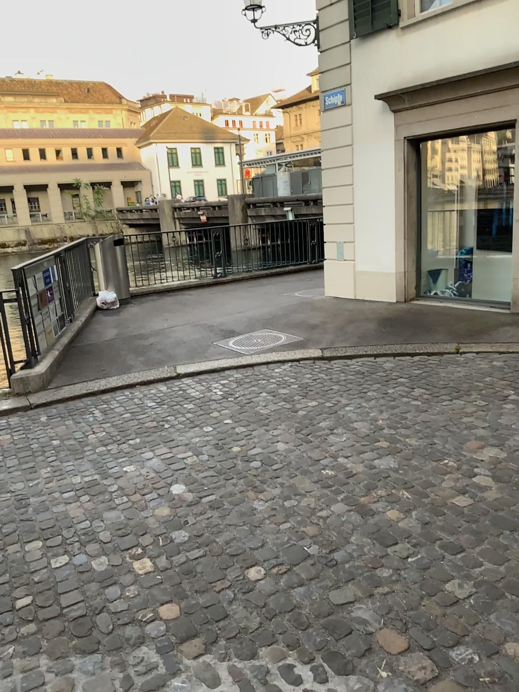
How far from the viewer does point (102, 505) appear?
328 cm

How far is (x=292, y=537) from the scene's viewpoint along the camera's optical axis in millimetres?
2730

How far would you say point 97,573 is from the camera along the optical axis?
2.62 metres

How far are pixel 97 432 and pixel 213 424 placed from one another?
3.03 ft

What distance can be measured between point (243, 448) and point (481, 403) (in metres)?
1.78

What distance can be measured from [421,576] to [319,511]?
70 cm

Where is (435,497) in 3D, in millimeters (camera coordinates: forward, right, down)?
(2951, 892, 784)

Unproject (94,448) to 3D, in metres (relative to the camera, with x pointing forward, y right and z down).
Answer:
(4.18, -1.20, 0.76)

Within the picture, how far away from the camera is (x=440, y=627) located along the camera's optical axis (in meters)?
2.07

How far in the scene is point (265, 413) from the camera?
4.48 metres

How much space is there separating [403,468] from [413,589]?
3.61 ft

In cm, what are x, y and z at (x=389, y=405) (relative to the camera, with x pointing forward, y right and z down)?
(438, 98, 47)

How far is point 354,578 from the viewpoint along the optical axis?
7.82 ft

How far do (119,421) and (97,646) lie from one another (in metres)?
2.65

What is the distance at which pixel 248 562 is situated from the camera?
2570 millimetres

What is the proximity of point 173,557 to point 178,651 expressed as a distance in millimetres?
613

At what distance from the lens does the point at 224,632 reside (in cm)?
216

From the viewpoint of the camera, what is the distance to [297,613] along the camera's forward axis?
2.21 meters
